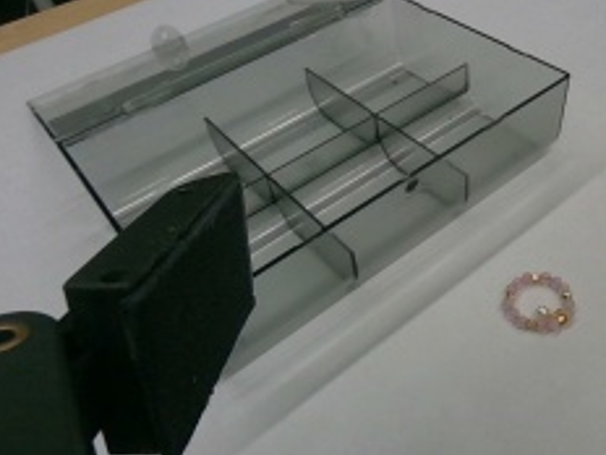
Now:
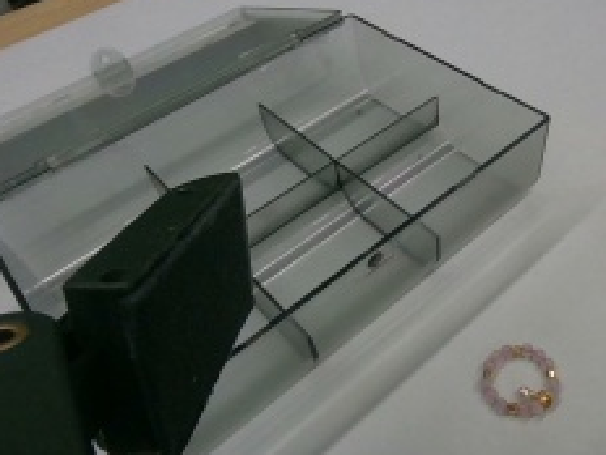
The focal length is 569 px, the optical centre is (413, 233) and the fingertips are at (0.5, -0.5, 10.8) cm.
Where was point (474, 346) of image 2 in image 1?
[497, 274]
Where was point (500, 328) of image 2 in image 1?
[521, 260]
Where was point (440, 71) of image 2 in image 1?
[471, 40]
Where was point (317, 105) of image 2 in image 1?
[357, 75]
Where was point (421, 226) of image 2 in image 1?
[449, 165]
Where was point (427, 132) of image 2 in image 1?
[456, 98]
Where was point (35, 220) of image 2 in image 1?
[112, 164]
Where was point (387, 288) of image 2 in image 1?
[418, 225]
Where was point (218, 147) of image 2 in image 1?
[269, 107]
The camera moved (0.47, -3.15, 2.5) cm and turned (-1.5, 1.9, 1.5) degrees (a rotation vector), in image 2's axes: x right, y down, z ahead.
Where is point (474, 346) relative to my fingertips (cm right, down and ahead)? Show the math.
Same point in image 1: (497, 274)
Lens distortion: small
Without the rotation = (497, 274) rotated by (1.5, -1.9, -1.5) degrees = (479, 257)
Disparity in y = 257 - 346 = -89 px
Pixels from centre = 257 - 233 = 24 px
Depth = (focal length * move down - pixels from centre * move ahead) / disparity = (569 * (-3.15) - 24 * 2.5) / (-89) = (-1792.35 - 60) / (-89) = -1852.35 / (-89) = 20.8 cm
Right of the camera = (x - centre x) * depth / focal length = (474 - 413) * 20.8 / 569 = 2.2 cm
Down from the camera = (y - centre y) * depth / focal length = (346 - 233) * 20.8 / 569 = 4.1 cm
Offset = (right, down, depth) - fingertips = (2.2, 4.1, 20.8) - (0.5, -0.5, 10.8) = (1.7, 4.6, 10.0) cm
Between the fingers? no
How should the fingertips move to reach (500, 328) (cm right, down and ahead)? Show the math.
Same point in image 1: (521, 260)
Lens distortion: small
Without the rotation = (521, 260) rotated by (1.5, -1.9, -1.5) degrees = (502, 242)
Disparity in y = 242 - 328 = -86 px
Pixels from centre = 242 - 233 = 9 px
Depth = (focal length * move down - pixels from centre * move ahead) / disparity = (569 * (-3.15) - 9 * 2.5) / (-86) = (-1792.35 - 22.5) / (-86) = -1814.85 / (-86) = 21.1 cm
Right of the camera = (x - centre x) * depth / focal length = (500 - 413) * 21.1 / 569 = 3.2 cm
Down from the camera = (y - centre y) * depth / focal length = (328 - 233) * 21.1 / 569 = 3.5 cm
Offset = (right, down, depth) - fingertips = (3.2, 3.5, 21.1) - (0.5, -0.5, 10.8) = (2.7, 4.0, 10.3) cm
Between the fingers? no
